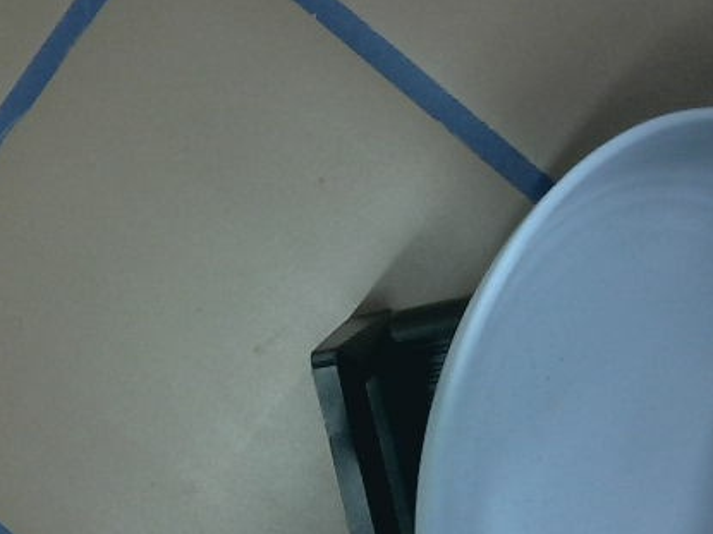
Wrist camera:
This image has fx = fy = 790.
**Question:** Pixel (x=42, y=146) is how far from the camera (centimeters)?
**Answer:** 29.4 cm.

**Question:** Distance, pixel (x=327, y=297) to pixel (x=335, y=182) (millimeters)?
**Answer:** 41 mm.

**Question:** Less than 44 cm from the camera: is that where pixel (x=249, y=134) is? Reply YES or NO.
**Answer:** YES.

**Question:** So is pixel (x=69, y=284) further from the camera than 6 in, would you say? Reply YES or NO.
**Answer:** YES.

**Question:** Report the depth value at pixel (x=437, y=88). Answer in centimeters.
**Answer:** 27.2 cm.

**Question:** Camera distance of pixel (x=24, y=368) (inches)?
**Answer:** 11.9 in.

